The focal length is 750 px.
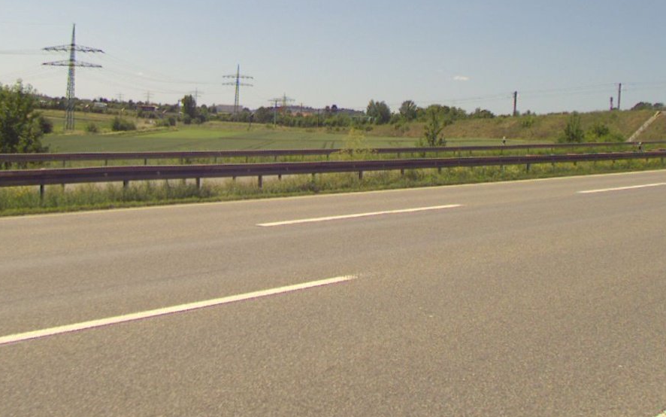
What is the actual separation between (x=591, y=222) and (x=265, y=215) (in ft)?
18.4

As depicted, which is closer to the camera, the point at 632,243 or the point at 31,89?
the point at 632,243

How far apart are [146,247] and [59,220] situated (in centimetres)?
356

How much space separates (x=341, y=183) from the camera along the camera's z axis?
20626mm

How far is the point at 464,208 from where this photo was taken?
51.2 feet

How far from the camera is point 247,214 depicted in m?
13.8

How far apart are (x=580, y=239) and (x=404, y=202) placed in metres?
5.83

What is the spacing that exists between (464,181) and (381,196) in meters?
6.51

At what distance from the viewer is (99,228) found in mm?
11426

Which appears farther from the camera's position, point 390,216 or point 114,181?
point 114,181

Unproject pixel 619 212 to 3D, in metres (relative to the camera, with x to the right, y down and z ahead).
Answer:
(5.37, 0.03, 15.10)

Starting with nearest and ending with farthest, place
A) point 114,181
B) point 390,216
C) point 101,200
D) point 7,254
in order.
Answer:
point 7,254 < point 390,216 < point 101,200 < point 114,181

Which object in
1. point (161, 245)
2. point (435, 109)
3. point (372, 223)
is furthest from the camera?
point (435, 109)

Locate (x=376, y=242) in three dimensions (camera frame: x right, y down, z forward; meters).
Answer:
(0.57, 0.43, 10.41)

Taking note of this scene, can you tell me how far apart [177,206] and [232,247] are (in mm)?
5586

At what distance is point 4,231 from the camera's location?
35.5 feet

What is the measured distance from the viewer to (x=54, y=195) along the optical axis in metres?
15.0

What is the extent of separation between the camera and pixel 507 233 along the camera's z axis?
11603mm

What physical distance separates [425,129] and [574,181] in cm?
3465

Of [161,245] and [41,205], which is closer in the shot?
[161,245]

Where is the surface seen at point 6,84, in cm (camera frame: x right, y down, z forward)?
(-1528, -551, 3306)

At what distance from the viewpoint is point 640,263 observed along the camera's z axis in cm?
932

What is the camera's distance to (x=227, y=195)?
16997 mm
